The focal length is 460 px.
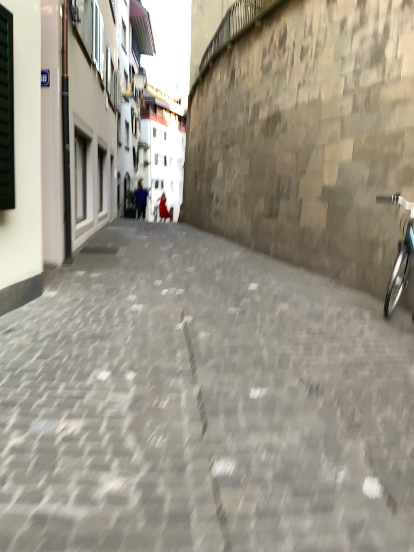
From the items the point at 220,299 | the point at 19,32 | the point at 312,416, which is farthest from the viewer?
the point at 220,299

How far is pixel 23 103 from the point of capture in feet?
13.0

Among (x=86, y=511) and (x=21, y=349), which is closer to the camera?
(x=86, y=511)

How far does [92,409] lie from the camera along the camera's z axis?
249 centimetres

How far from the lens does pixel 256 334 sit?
3.90 m

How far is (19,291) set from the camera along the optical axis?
4223 millimetres

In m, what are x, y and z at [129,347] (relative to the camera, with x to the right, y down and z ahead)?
(-0.58, 0.59, 3.50)

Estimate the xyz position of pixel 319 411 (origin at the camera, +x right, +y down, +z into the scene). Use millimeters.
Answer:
(640, 804, 2602)

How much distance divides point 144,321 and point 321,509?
8.52ft

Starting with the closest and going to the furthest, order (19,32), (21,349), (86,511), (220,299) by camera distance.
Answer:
(86,511) → (21,349) → (19,32) → (220,299)

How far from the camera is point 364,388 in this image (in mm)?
2891

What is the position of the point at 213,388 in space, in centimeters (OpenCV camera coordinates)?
(5, 74, 288)

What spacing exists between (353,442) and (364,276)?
2963 mm

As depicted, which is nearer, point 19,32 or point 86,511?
point 86,511

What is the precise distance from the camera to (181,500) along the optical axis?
184 cm

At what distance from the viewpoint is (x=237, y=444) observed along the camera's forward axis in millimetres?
2266

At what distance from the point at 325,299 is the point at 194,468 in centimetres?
309

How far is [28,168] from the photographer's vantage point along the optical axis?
162 inches

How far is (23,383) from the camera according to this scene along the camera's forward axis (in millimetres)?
2711

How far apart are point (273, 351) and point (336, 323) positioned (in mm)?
914

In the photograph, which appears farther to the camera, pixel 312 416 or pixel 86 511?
pixel 312 416

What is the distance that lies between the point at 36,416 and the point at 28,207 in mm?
2385

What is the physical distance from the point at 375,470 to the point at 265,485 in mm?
530
